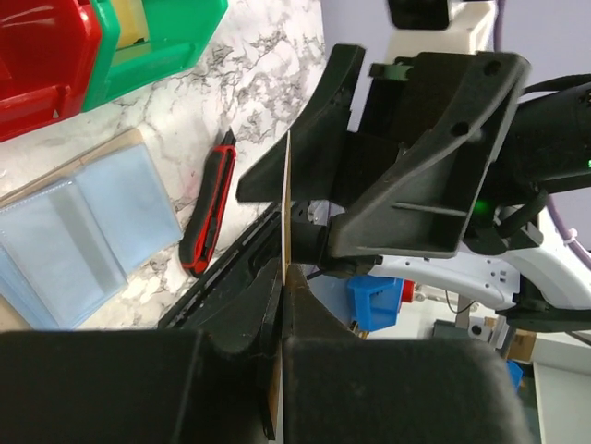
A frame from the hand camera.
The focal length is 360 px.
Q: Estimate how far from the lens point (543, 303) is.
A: 0.439 m
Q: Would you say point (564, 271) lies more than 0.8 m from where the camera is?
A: no
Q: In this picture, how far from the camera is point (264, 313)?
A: 0.090 m
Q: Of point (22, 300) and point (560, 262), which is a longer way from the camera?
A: point (560, 262)
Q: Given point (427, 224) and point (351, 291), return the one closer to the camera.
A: point (427, 224)
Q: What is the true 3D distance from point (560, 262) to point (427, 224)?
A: 0.253 m
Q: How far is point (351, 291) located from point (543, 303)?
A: 0.523 m
